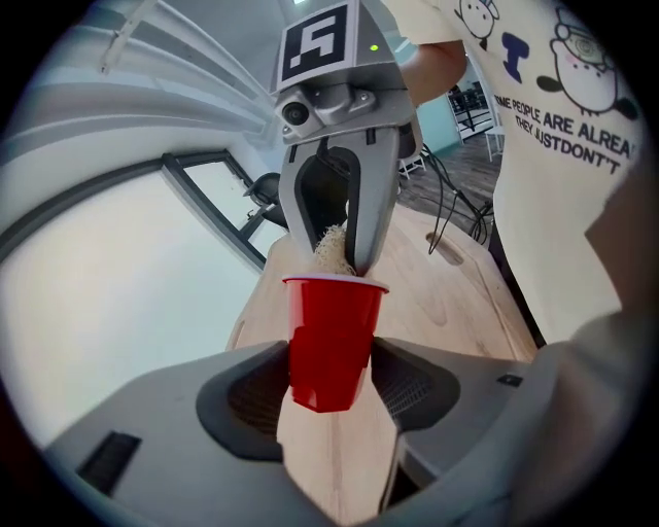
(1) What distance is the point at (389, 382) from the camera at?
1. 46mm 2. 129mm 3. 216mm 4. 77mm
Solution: 4.
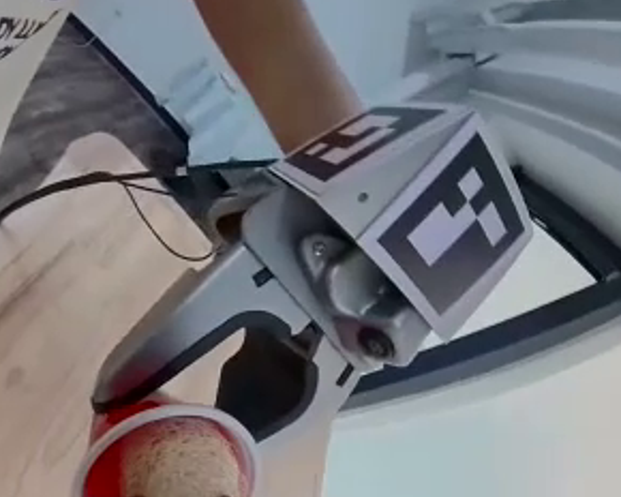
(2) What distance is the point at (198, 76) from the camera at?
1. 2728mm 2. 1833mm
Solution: 2.
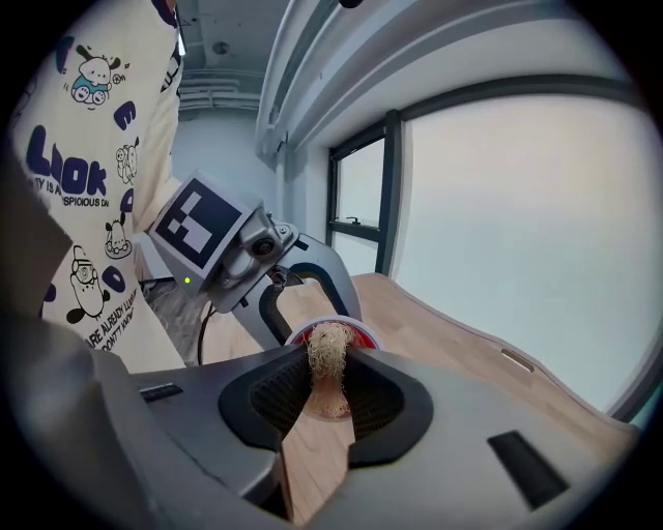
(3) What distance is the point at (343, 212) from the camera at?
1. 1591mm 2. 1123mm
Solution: 1.
